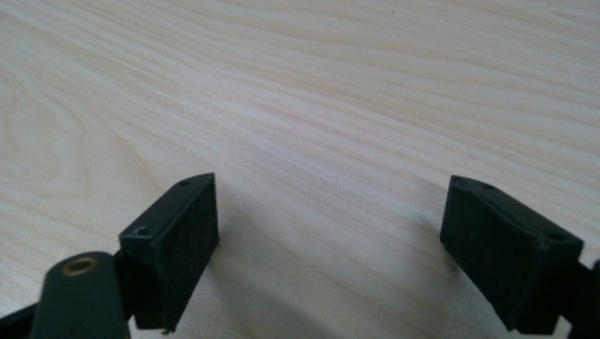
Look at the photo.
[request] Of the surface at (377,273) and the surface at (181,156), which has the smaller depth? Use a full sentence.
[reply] Of the surface at (377,273) and the surface at (181,156), the shallower in depth is the surface at (377,273).
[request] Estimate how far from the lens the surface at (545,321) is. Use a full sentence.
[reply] In camera coordinates, the surface at (545,321) has a depth of 63 millimeters.
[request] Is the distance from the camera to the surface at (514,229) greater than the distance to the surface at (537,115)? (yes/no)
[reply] No.
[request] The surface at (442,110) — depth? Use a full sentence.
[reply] The surface at (442,110) is at a depth of 130 millimeters.
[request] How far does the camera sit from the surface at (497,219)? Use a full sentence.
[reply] The range from the camera to the surface at (497,219) is 67 millimeters.
